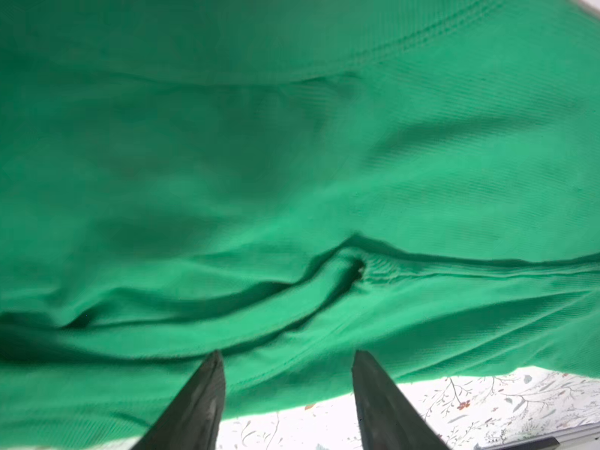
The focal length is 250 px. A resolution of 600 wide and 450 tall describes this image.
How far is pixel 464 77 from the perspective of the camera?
114 millimetres

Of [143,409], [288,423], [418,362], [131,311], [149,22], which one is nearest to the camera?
[149,22]

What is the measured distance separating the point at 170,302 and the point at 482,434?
42.3 centimetres

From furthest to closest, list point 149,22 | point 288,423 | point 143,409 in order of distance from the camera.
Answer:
1. point 288,423
2. point 143,409
3. point 149,22

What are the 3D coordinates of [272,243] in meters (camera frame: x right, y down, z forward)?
(-0.014, 0.009, 0.125)

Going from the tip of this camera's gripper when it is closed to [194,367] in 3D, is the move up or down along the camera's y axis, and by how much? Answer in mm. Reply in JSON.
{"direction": "down", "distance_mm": 24}

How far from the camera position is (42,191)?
0.092 m

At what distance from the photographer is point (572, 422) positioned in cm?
39.7

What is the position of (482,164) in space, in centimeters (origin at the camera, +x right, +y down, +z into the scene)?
(9.6, -3.0, 13.4)

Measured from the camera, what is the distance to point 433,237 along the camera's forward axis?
0.151m

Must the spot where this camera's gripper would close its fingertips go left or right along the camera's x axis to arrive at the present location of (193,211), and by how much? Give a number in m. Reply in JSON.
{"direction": "left", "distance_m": 0.042}

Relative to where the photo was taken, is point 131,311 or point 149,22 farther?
point 131,311

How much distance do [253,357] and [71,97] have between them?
0.140 metres

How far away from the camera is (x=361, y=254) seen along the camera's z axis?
5.45 inches

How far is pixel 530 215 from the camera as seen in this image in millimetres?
159

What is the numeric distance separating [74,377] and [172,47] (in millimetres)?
147

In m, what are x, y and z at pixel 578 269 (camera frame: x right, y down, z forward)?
(0.207, 0.031, 0.193)

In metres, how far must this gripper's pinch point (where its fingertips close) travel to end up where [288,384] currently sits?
0.089

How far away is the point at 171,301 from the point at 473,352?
0.223 metres

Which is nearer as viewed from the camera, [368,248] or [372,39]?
[372,39]

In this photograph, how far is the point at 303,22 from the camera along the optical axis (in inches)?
3.50

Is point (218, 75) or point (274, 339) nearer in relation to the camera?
point (218, 75)

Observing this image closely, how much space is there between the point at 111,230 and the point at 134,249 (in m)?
0.011

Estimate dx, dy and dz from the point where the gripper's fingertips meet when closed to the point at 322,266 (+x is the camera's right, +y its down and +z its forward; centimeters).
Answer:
(1.5, -2.9, 4.1)

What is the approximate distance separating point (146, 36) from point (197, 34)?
0.64 inches

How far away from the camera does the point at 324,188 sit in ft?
0.386
